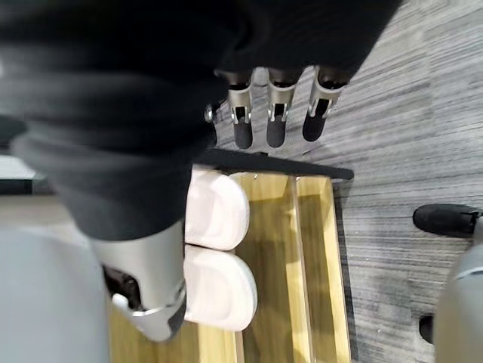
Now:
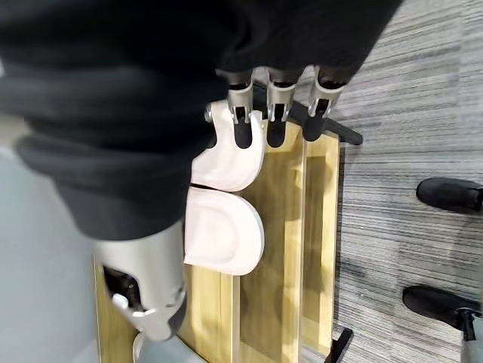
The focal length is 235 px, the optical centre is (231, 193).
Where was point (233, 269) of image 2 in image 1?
[233, 324]
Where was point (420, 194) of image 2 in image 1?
[417, 222]
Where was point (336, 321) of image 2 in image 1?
[355, 361]
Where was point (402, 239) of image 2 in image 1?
[408, 268]
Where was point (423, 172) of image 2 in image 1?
[415, 199]
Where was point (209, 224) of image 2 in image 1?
[208, 282]
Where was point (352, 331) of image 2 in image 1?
out of view
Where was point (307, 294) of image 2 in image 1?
[321, 336]
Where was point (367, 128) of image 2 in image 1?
[357, 162]
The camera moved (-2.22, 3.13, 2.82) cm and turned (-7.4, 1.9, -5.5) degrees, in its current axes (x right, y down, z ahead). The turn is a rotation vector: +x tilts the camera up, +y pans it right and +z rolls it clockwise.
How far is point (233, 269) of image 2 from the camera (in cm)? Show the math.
In image 1: (233, 324)
Lens distortion: small
Corrected for the turn = (233, 324) rotated by (7.4, -1.9, 5.5) degrees = (215, 286)
Shift in x = 215 − 233 = -18 px
Pixels from centre = 215 − 231 = -16 px
Depth = (focal length × move right − pixels from centre × move ahead) ÷ shift = (235 × (-2.22) − (-16) × 2.82) ÷ (-18) = (-521.7 − (-45.12)) ÷ (-18) = -476.58 ÷ (-18) = 26.5 cm
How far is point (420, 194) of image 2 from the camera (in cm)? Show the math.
In image 1: (417, 222)
Lens distortion: small
Corrected for the turn = (417, 222) rotated by (7.4, -1.9, 5.5) degrees = (400, 208)
Shift in x = 400 − 420 = -20 px
Pixels from centre = 400 − 231 = 169 px
Depth = (focal length × move right − pixels from centre × move ahead) ÷ shift = (235 × (-2.22) − 169 × 2.82) ÷ (-20) = (-521.7 − 476.58) ÷ (-20) = -998.28 ÷ (-20) = 49.9 cm
